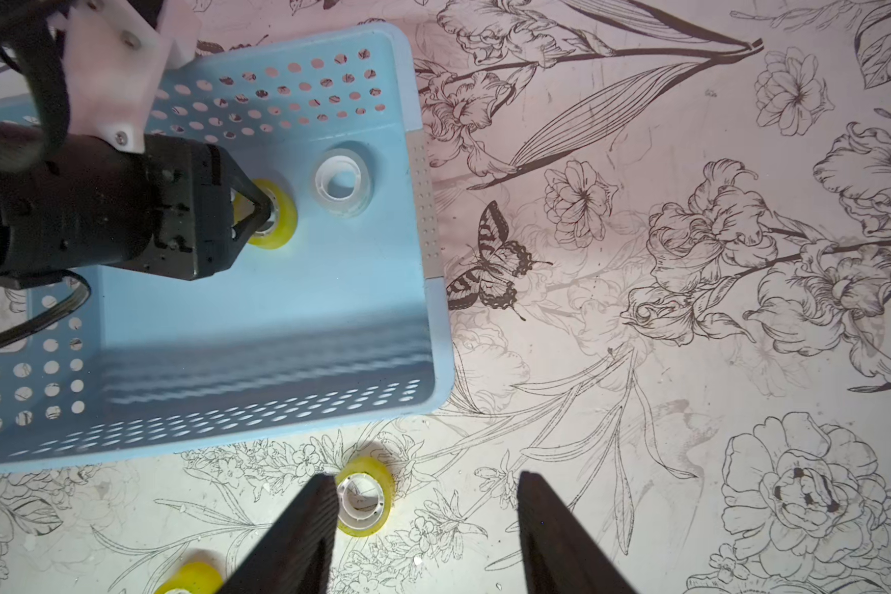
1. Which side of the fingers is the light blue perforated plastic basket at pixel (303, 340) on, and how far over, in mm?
My estimate is 99 millimeters to the left.
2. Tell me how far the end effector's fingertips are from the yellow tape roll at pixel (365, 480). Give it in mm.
189 millimeters in a straight line.
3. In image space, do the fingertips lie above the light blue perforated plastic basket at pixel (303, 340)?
No.
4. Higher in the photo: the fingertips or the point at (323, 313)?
In the photo, the point at (323, 313) appears higher than the fingertips.
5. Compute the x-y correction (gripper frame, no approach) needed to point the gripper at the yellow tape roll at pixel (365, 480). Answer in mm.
Shift 49 millimeters to the left and 143 millimeters down.
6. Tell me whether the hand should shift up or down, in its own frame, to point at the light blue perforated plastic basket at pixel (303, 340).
The gripper should go down.
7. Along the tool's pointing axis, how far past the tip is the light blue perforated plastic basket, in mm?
Still 166 millimeters.
